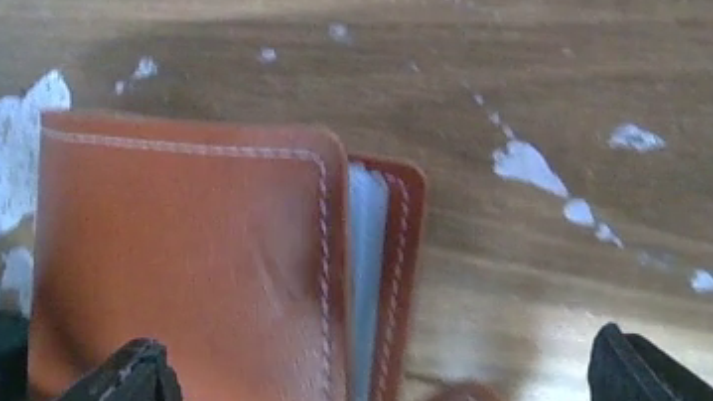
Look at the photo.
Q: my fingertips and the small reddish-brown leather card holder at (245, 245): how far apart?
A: 1.4 in.
